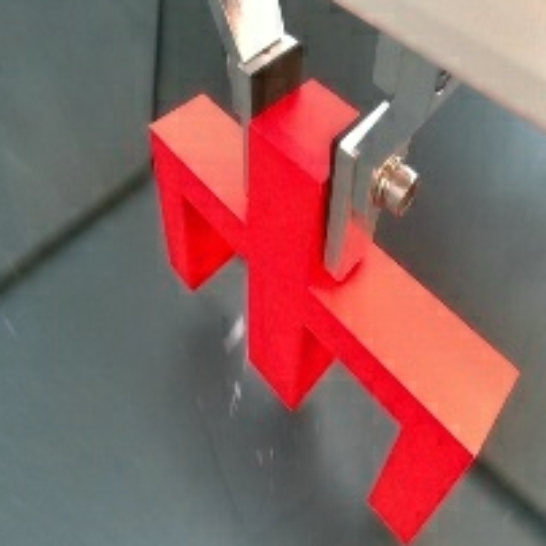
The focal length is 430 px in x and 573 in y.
need distance the surface at (25, 452) to the surface at (225, 233)
(in m) Roughly is fine. Return JSON.
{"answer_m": 0.13}
How far is the surface at (274, 125) located from the surface at (117, 341)? (in m) Roughly is fine. Return JSON.
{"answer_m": 0.15}
I need to know: is the surface at (117, 341) nearer the camera than the surface at (225, 233) is? Return JSON.
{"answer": false}
